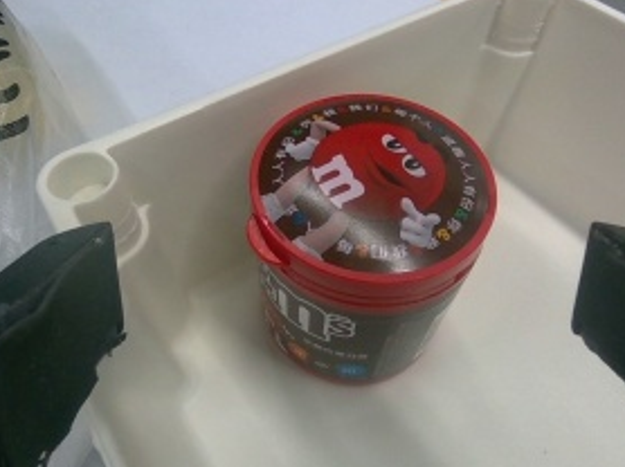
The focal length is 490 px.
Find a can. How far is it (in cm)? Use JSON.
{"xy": [374, 191], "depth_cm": 12.1}
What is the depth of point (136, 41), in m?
0.289
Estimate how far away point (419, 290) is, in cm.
11.4
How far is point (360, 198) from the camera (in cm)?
12.0
